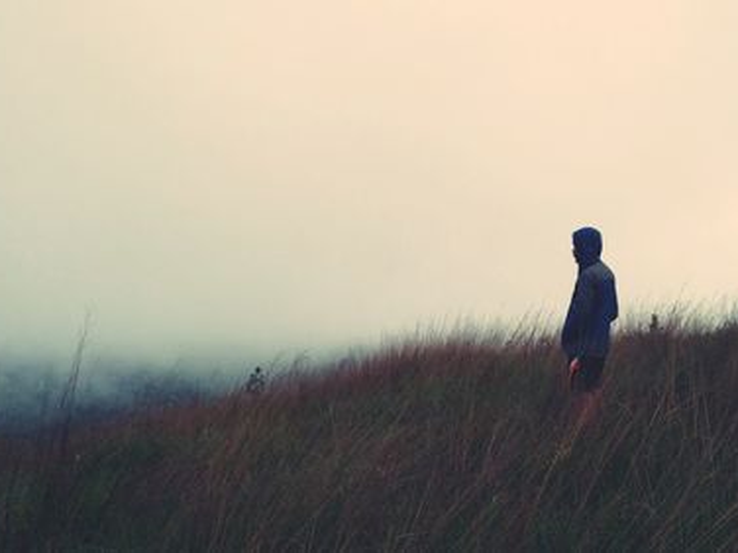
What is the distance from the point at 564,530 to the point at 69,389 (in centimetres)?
206

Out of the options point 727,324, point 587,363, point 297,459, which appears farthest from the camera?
point 727,324

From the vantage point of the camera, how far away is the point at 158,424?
5.92 meters

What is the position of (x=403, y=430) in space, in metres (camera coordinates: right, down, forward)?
(0.18, 0.81, 4.02)

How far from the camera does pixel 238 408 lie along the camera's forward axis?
569cm

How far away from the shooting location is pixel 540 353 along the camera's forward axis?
19.9 ft

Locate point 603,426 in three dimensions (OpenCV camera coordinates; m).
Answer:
(1.14, 0.73, 3.61)

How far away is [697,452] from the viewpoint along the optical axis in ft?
10.5

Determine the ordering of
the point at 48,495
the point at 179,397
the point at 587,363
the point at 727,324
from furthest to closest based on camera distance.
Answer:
the point at 179,397, the point at 727,324, the point at 587,363, the point at 48,495

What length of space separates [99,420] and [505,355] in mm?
3485

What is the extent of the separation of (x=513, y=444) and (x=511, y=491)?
0.44 m

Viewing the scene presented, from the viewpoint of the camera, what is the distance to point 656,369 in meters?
5.10

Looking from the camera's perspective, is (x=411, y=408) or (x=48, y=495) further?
(x=411, y=408)

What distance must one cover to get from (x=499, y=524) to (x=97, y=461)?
2.50m

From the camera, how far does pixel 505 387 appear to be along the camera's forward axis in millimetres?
5197

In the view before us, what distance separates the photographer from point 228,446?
402 centimetres

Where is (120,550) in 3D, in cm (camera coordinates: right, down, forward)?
(-90, 101, 289)

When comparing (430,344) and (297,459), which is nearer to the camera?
(297,459)

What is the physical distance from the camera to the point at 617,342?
6152 mm

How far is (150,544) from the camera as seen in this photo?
2923 mm

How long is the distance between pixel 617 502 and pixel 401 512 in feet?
2.64

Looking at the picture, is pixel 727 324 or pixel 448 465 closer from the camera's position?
pixel 448 465

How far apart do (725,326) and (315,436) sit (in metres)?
3.36
